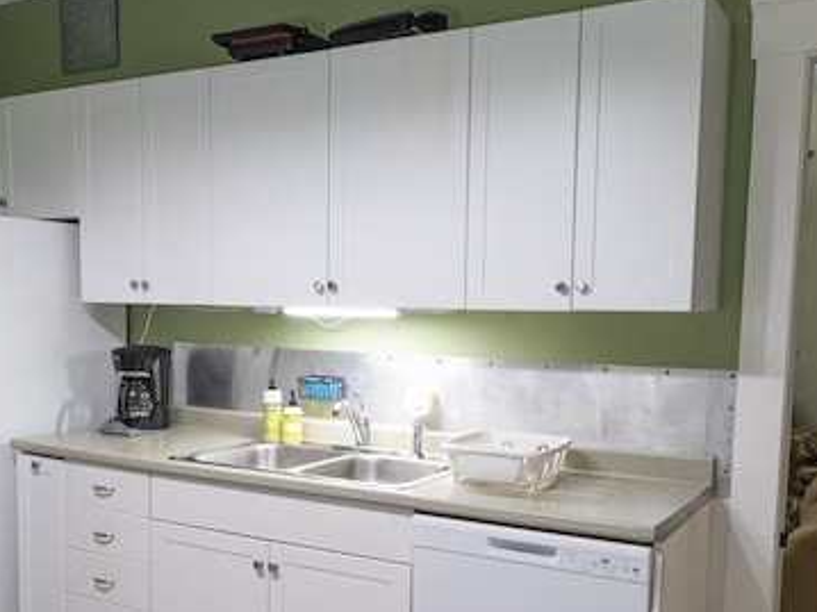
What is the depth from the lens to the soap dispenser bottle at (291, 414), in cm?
337.3
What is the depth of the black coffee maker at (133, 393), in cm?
357.2
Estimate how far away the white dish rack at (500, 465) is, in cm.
261.3
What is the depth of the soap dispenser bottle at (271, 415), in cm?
337.9
